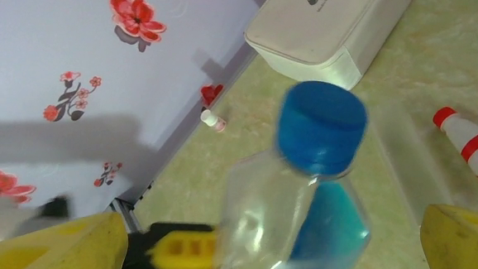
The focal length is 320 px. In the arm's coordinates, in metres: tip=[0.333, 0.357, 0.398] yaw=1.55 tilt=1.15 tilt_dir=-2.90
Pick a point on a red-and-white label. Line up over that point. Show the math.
Red-and-white label: pixel (474, 145)
Going straight down, the gripper lands at: (324, 249)
Gap right in the picture ≈ 0.089 m
Gap up in the picture ≈ 0.154 m
Picture right, in the arm's axes = (cos(yaw), sin(yaw)) = (cos(1.55), sin(1.55)) = (0.021, 1.000)
Picture up, in the arm's axes = (-sin(yaw), cos(yaw)) = (-1.000, 0.021)
Move = gap right × picture right + gap up × picture up = 0.089 × (0.021, 1.000) + 0.154 × (-1.000, 0.021) = (-0.152, 0.092) m
Target = tip + move = (0.333, 0.357) + (-0.152, 0.092) = (0.181, 0.449) m
Length of the move = √((-0.152)² + 0.092²) = 0.178 m
Lined up before the move (within 0.02 m)? 0.178 ≥ 0.02, so no
